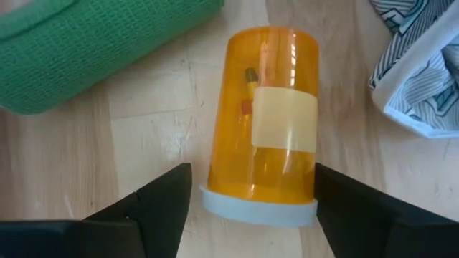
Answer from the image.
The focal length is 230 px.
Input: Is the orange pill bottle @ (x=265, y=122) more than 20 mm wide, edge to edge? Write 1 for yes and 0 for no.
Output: 1
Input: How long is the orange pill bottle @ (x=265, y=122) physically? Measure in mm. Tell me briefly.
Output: 69 mm or so.
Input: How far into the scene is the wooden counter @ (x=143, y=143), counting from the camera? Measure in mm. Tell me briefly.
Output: Roughly 121 mm from the viewpoint.
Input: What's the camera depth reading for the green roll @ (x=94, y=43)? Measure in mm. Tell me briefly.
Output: Looks like 93 mm.
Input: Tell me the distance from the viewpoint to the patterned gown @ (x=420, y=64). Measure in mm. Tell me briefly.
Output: Estimated at 90 mm.
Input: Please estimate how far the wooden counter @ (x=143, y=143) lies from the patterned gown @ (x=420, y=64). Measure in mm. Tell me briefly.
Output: They're about 128 mm apart.
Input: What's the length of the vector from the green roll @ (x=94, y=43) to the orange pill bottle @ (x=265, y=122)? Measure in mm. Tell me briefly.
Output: Around 76 mm, point to point.
